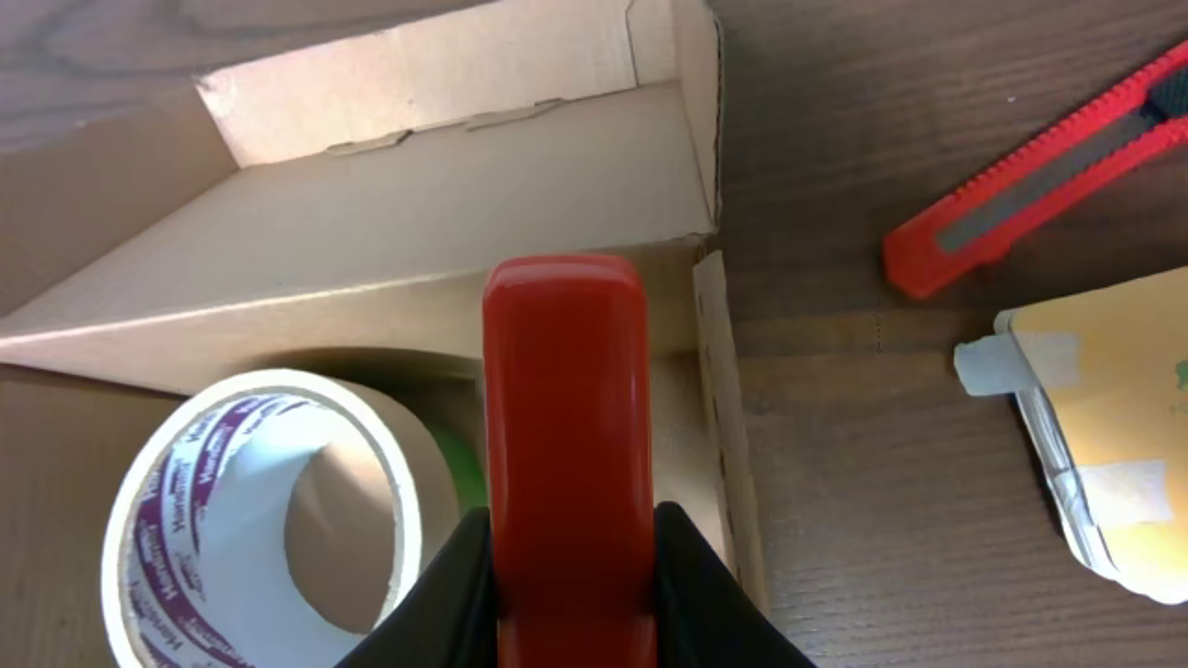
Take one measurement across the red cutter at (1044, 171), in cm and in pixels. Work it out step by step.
True span ~ 2.5 cm
Edge pixels: (1027, 143), (1066, 206)
Span in the image = sqrt((1066 - 1027)**2 + (206 - 143)**2) = 74 px
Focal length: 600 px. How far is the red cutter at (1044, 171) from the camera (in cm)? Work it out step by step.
Distance from the camera = focal length * true span / span in the image = 600 * 2.5 / 74 = 20.3 cm
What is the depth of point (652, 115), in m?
0.196
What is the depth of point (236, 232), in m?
0.187
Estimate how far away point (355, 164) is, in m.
0.228
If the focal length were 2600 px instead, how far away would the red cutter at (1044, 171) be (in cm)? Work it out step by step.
Distance from the camera = focal length * true span / span in the image = 2600 * 2.5 / 74 = 87.8 cm
